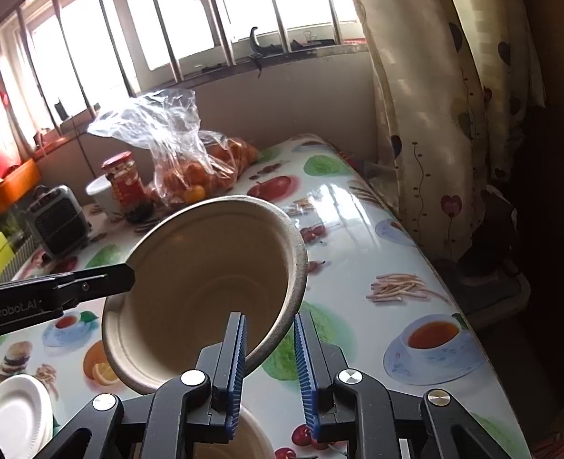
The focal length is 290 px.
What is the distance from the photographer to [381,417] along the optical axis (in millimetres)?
59

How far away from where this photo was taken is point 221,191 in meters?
0.540

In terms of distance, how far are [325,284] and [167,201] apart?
1.188ft

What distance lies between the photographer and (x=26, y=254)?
0.563 metres

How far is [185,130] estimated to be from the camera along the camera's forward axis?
21.83 inches

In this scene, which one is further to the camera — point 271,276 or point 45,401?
point 45,401

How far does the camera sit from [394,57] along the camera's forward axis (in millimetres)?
424

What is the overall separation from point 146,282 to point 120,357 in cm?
6.1

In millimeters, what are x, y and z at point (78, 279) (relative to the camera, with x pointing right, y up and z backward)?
(-106, -25, -124)

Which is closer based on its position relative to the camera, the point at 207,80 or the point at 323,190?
the point at 323,190

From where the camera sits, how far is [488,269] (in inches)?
23.44

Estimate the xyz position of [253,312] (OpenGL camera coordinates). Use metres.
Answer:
(-0.018, -0.052, -0.180)

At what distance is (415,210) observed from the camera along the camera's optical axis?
51.2cm

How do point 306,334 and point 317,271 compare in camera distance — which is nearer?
point 306,334

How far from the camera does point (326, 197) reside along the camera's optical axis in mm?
436

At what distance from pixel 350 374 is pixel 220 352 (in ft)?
0.143

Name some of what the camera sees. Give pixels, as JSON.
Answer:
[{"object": "white plate", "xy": [20, 412]}]

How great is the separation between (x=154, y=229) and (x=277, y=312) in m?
0.102
